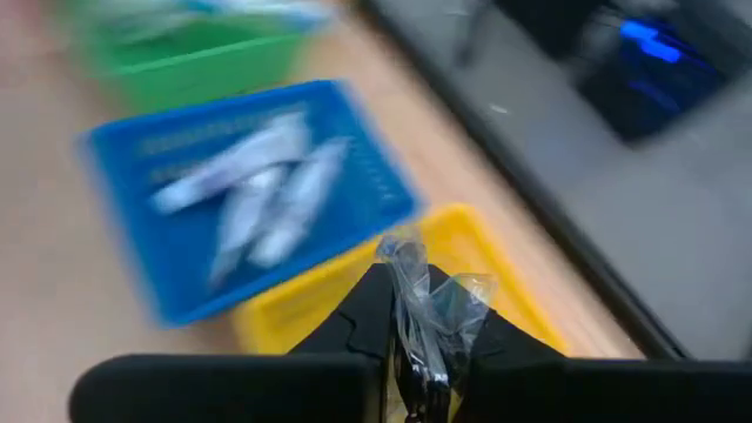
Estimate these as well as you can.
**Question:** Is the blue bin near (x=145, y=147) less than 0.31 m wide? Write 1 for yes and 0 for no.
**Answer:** 1

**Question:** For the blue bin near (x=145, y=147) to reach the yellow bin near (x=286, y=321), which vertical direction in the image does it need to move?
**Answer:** down

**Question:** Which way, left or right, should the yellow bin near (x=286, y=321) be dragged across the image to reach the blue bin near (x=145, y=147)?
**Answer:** left

